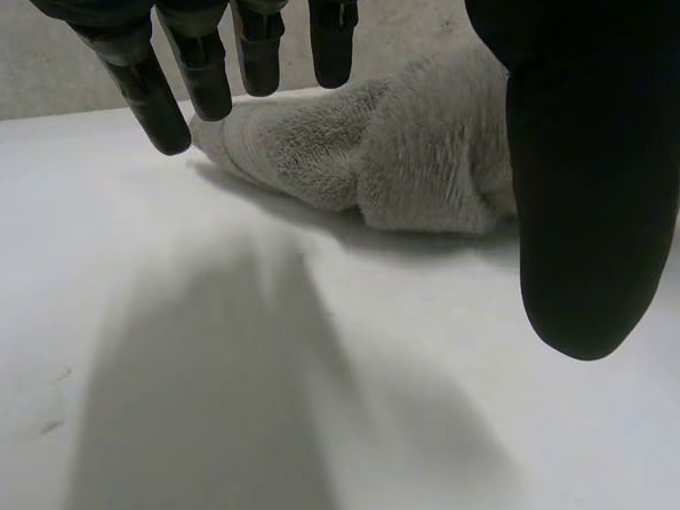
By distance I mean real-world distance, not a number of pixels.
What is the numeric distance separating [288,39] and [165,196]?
442mm

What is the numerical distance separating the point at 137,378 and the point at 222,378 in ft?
0.102

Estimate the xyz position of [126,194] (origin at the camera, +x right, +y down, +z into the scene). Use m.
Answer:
(-0.153, -0.044, 0.324)

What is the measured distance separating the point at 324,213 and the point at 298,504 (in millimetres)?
181

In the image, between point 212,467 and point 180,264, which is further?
point 180,264

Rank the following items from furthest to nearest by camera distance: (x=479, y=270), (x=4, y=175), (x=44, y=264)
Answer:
(x=4, y=175) → (x=44, y=264) → (x=479, y=270)

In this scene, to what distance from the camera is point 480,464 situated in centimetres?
12.3

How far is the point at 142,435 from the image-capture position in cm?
13.9

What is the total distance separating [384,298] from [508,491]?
93 mm

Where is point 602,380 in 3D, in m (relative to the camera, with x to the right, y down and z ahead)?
(0.088, 0.042, 0.146)

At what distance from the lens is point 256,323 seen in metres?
0.184

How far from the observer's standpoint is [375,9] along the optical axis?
671 millimetres

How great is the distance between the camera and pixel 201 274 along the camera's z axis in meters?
0.221

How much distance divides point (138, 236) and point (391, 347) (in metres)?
0.173

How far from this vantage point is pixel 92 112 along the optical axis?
0.615 m

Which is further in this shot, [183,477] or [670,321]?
[670,321]

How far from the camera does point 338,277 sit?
211mm

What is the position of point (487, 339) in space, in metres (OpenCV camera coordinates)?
(0.056, 0.032, 0.167)

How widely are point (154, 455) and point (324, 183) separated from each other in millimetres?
154

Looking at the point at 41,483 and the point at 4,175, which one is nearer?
the point at 41,483

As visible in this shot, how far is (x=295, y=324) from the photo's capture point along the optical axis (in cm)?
18.2

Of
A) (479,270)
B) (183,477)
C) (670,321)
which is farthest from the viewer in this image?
(479,270)

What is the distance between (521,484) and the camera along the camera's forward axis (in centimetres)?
11.7
